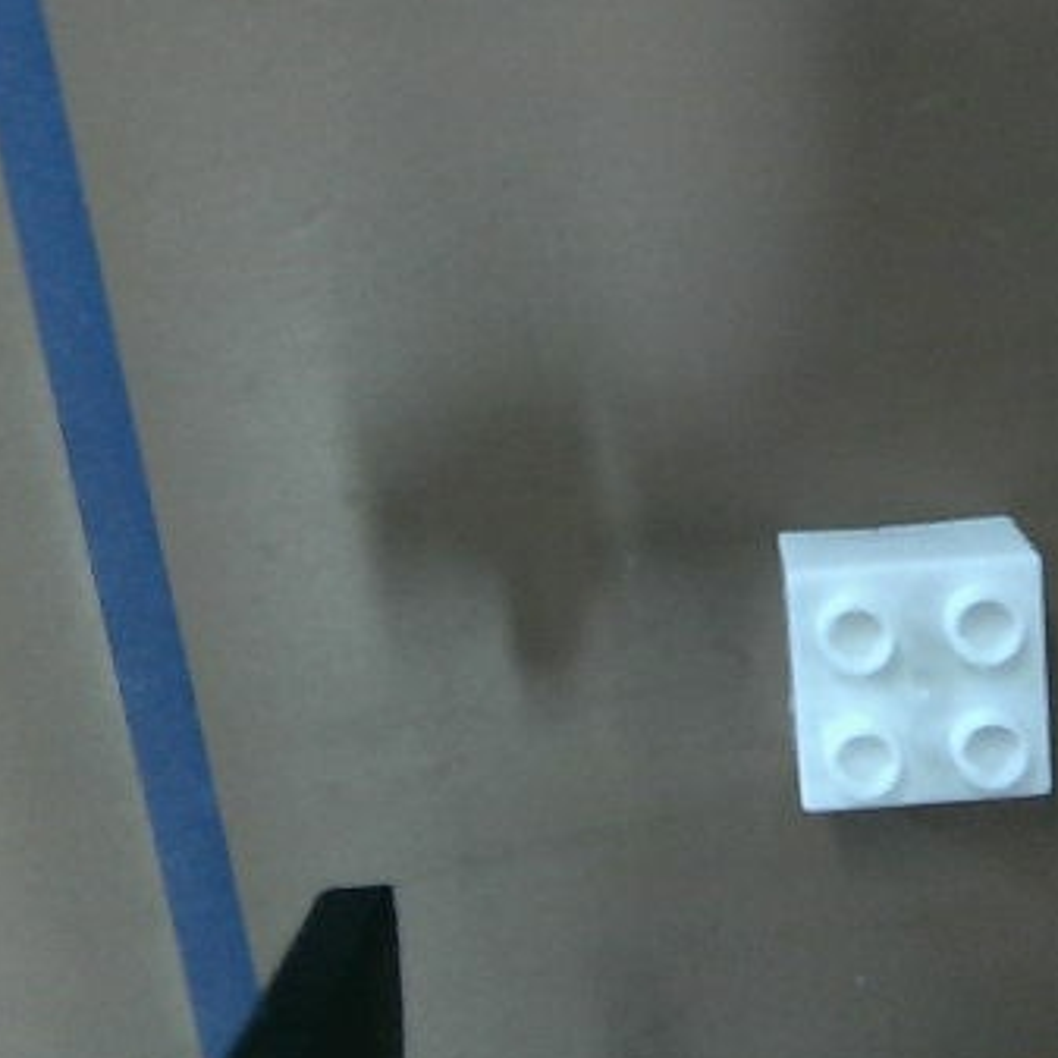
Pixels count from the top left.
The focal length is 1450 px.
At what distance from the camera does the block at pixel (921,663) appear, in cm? Estimated at 17.4 centimeters.
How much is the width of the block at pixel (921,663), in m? My estimate is 0.030 meters.
